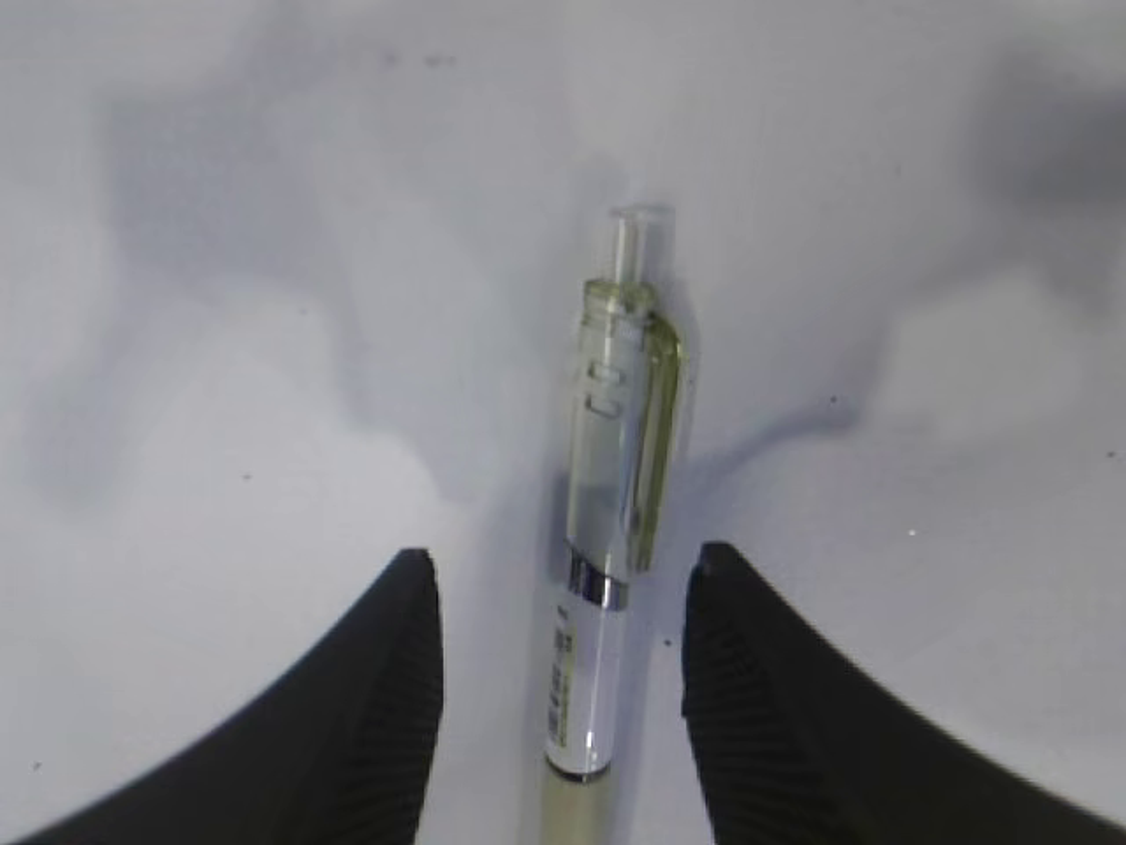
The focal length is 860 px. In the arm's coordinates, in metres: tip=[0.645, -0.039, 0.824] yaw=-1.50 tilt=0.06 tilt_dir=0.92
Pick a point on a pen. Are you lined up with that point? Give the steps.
Pen: at (630, 351)
Where the gripper would land: (561, 504)
Offset right in the image ≈ 0.010 m
Offset up in the image ≈ 0.025 m
Image right, in the arm's axes = (cos(yaw), sin(yaw)) = (cos(-1.50), sin(-1.50)) = (0.071, -0.997)
Image up, in the arm's axes = (-sin(yaw), cos(yaw)) = (0.997, 0.071)
Move = offset right × image right + offset up × image up = 0.010 × (0.071, -0.997) + 0.025 × (0.997, 0.071) = (0.026, -0.008) m
Target = tip + move = (0.645, -0.039) + (0.026, -0.008) = (0.671, -0.047) m
Length of the move = √(0.026² + (-0.008)²) = 0.027 m
Lined up (within 0.02 m)? 0.027 ≥ 0.02, so no
